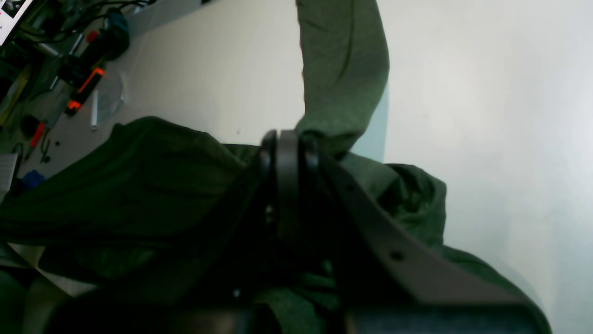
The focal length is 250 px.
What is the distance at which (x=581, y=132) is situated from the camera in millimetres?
184

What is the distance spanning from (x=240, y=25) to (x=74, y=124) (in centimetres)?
48.7

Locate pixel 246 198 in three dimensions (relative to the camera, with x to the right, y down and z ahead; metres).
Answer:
(-0.016, 0.010, 0.080)

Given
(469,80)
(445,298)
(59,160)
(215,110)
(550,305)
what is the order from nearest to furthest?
(445,298)
(550,305)
(469,80)
(215,110)
(59,160)

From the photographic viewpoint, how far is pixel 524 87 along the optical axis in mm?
211

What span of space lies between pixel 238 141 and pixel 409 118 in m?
0.20

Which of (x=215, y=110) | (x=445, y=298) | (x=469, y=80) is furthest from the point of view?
(x=215, y=110)

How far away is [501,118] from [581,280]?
0.13 m

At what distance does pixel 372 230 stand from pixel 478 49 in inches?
10.48

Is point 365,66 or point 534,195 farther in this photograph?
point 365,66

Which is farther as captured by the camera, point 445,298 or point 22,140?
point 22,140

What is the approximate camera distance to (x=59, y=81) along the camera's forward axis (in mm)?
750

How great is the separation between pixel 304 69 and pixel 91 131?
0.51 metres

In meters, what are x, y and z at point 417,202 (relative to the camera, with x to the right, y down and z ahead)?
(0.089, 0.026, 0.187)

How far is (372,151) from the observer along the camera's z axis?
0.25 m

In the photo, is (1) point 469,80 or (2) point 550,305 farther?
(1) point 469,80

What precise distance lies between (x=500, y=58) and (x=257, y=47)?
0.30 meters

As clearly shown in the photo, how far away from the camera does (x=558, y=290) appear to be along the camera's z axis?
163mm

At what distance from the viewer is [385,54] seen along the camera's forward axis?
0.27 m

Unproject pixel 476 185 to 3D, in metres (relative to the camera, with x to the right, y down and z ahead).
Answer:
(0.145, 0.015, 0.203)

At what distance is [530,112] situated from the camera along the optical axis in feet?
0.67

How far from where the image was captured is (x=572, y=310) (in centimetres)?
15.8

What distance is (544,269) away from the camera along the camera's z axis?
17.0 cm
